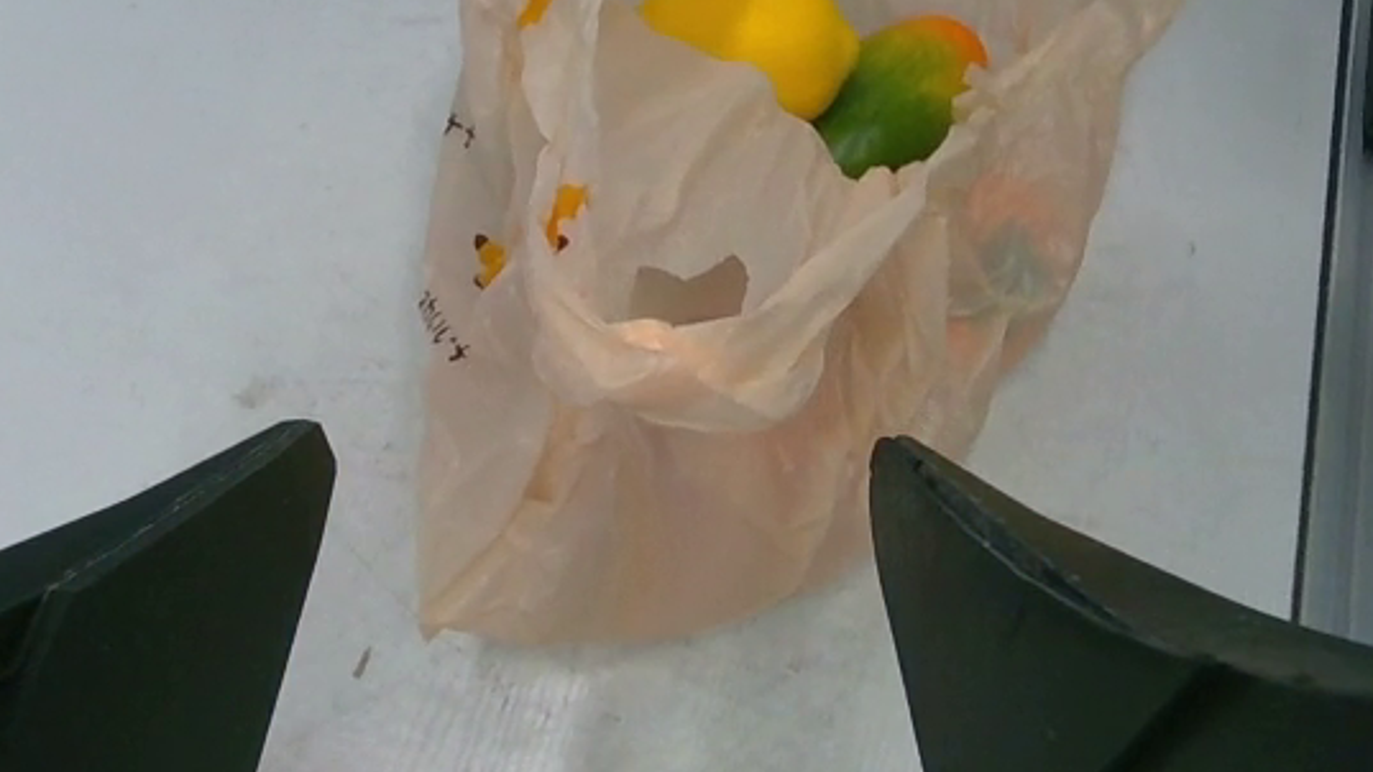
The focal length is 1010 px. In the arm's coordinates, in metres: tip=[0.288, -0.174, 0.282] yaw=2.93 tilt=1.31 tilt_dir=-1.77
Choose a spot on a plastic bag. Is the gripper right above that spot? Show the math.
Plastic bag: at (824, 300)
Going straight down, the gripper lands at: (647, 661)
Error right in the image: about 0.042 m
Error up in the image: about 0.045 m
Image right, in the arm's axes = (cos(yaw), sin(yaw)) = (cos(2.93), sin(2.93)) = (-0.978, 0.210)
Image up, in the arm's axes = (-sin(yaw), cos(yaw)) = (-0.210, -0.978)
Move = error right * image right + error up * image up = 0.042 * (-0.978, 0.210) + 0.045 * (-0.210, -0.978) = (-0.051, -0.035) m
Goal = tip + move = (0.288, -0.174) + (-0.051, -0.035) = (0.237, -0.209) m
Distance to move = sqrt((-0.051)^2 + (-0.035)^2) = 0.062 m
Lined up (within 0.02 m)? 0.062 >= 0.02, so no
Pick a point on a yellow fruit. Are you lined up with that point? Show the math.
Yellow fruit: at (773, 19)
Going straight down, the gripper lands at: (647, 661)
Error right in the image: about 0.047 m
Error up in the image: about 0.211 m
Image right, in the arm's axes = (cos(yaw), sin(yaw)) = (cos(2.93), sin(2.93)) = (-0.978, 0.210)
Image up, in the arm's axes = (-sin(yaw), cos(yaw)) = (-0.210, -0.978)
Move = error right * image right + error up * image up = 0.047 * (-0.978, 0.210) + 0.211 * (-0.210, -0.978) = (-0.090, -0.196) m
Goal = tip + move = (0.288, -0.174) + (-0.090, -0.196) = (0.198, -0.370) m
Distance to move = sqrt((-0.090)^2 + (-0.196)^2) = 0.216 m
Lined up (within 0.02 m)? 0.216 >= 0.02, so no
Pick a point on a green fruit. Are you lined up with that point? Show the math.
Green fruit: at (885, 121)
Going straight down, the gripper lands at: (647, 661)
Error right in the image: about 0.094 m
Error up in the image: about 0.198 m
Image right, in the arm's axes = (cos(yaw), sin(yaw)) = (cos(2.93), sin(2.93)) = (-0.978, 0.210)
Image up, in the arm's axes = (-sin(yaw), cos(yaw)) = (-0.210, -0.978)
Move = error right * image right + error up * image up = 0.094 * (-0.978, 0.210) + 0.198 * (-0.210, -0.978) = (-0.134, -0.174) m
Goal = tip + move = (0.288, -0.174) + (-0.134, -0.174) = (0.154, -0.348) m
Distance to move = sqrt((-0.134)^2 + (-0.174)^2) = 0.220 m
Lined up (within 0.02 m)? 0.220 >= 0.02, so no
